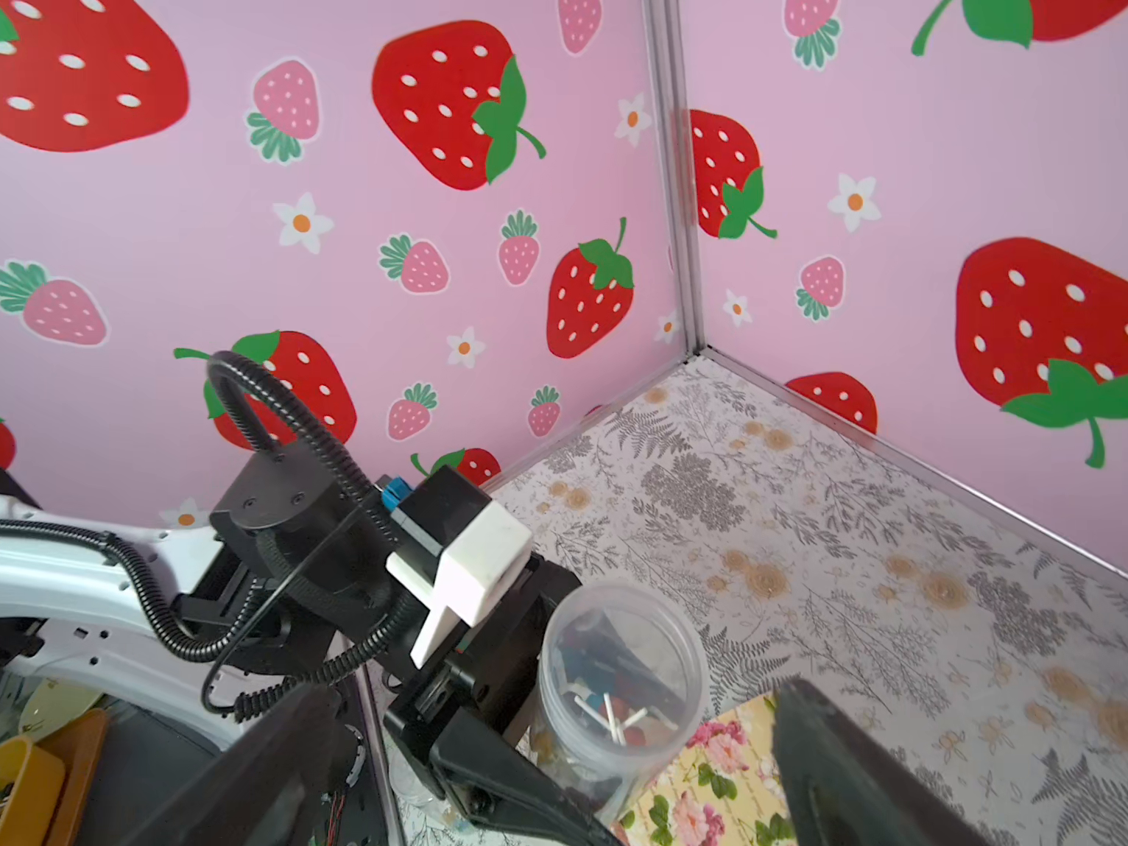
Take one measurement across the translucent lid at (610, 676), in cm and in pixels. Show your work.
True size: about 6.0 cm
Opposite edges: (540, 671), (706, 685)
Size in the image = sqrt((706 - 540)^2 + (685 - 671)^2) = 167 px
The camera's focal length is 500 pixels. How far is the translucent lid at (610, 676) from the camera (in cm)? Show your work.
Distance from the camera = focal length * true size / size in the image = 500 * 6.0 / 167 = 18.0 cm
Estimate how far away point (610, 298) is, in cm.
84.4
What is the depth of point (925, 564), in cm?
54.8
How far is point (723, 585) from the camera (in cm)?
59.8
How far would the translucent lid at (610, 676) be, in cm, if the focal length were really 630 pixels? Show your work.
Distance from the camera = focal length * true size / size in the image = 630 * 6.0 / 167 = 22.6 cm
